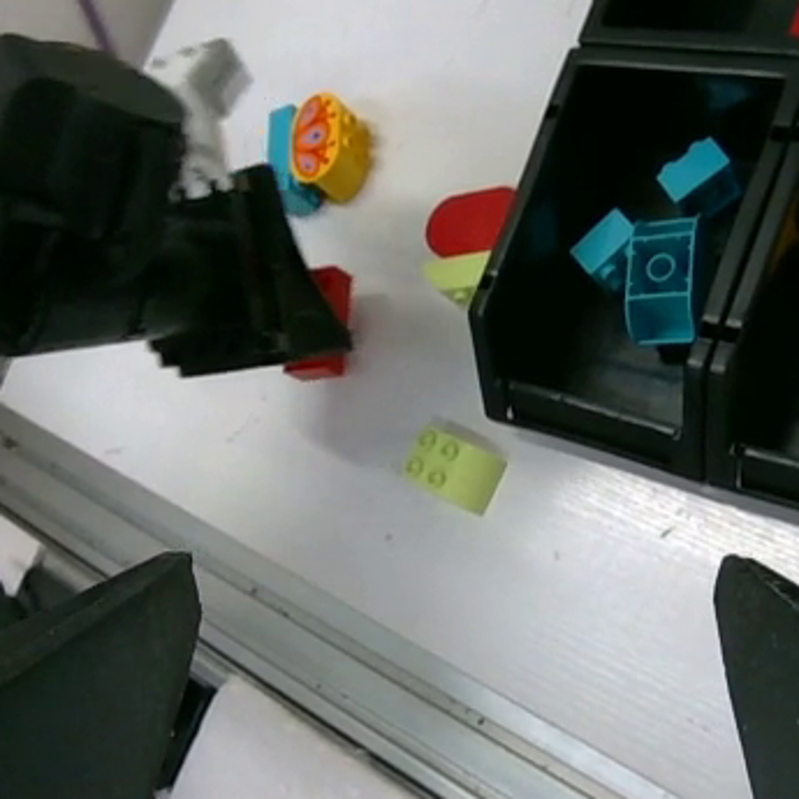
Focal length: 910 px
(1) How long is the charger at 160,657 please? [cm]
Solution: This image doesn't seem to have a charger in it.
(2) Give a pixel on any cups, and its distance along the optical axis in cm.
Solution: This photo doesn't show any cups.
